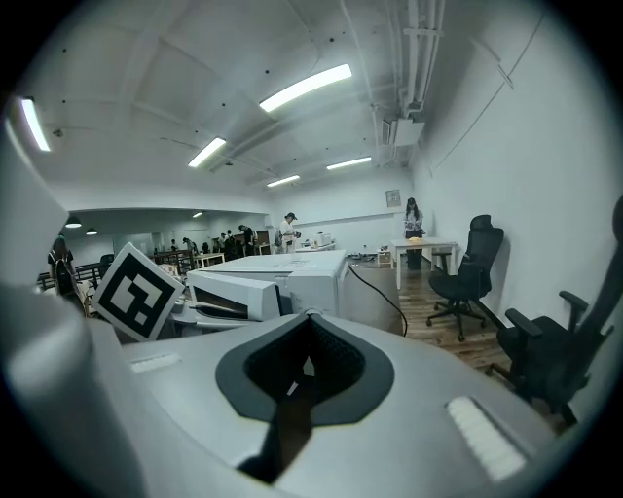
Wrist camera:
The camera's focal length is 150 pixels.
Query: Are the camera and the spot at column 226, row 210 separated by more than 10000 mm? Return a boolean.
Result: False
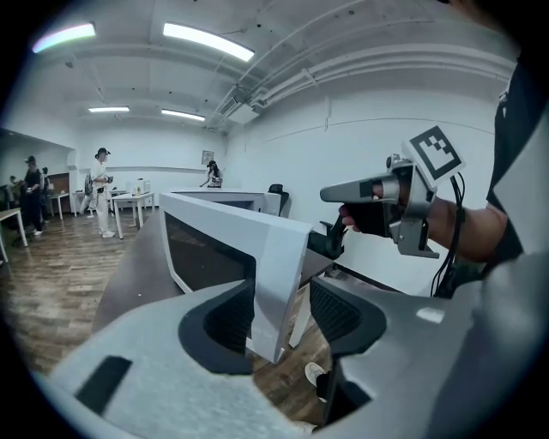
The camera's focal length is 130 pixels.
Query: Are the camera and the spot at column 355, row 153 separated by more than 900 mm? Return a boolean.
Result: True
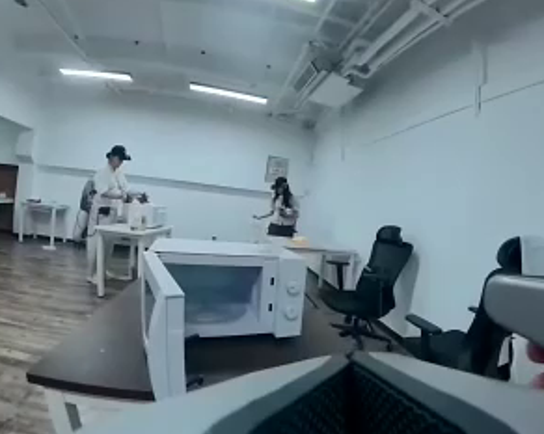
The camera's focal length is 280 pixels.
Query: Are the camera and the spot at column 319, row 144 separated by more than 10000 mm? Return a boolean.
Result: False
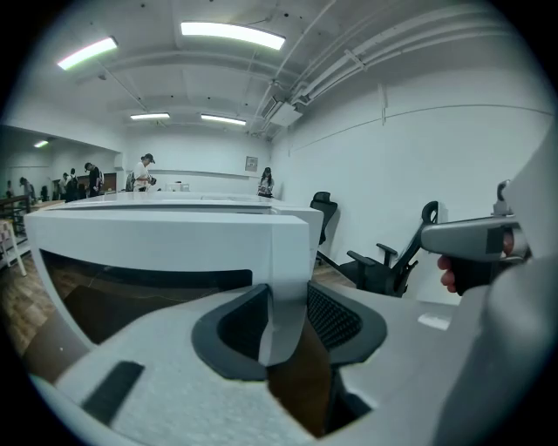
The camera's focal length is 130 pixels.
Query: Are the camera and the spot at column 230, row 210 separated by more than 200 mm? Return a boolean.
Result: False
